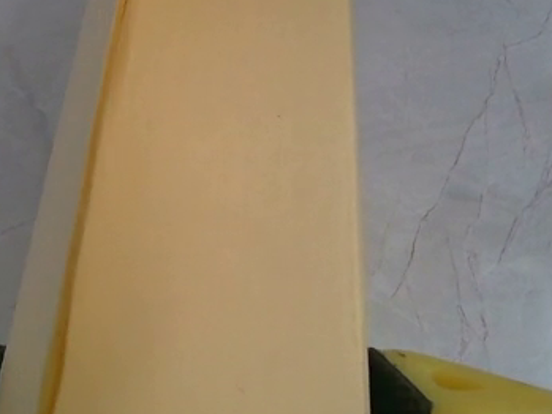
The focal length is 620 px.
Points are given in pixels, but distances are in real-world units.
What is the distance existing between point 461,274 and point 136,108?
0.133 metres

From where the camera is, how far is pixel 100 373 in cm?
7.2

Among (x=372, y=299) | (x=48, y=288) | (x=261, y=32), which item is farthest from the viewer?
(x=372, y=299)

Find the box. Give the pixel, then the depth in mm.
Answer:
(223,210), 84 mm

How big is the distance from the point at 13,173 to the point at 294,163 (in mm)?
143

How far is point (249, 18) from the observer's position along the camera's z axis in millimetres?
99

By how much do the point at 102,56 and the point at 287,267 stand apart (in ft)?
0.138

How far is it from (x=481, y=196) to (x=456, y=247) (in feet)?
0.066

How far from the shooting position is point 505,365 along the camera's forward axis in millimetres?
184

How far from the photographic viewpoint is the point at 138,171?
8.4cm

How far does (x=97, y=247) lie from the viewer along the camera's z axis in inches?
3.09

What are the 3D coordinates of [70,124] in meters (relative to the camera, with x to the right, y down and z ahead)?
(-0.030, -0.012, 0.089)

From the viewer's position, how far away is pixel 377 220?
0.200 metres

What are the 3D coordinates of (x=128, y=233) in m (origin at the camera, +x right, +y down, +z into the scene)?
(-0.019, 0.003, 0.080)

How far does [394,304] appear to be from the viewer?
18.9cm

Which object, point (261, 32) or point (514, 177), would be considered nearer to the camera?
point (261, 32)

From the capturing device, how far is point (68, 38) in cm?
22.5
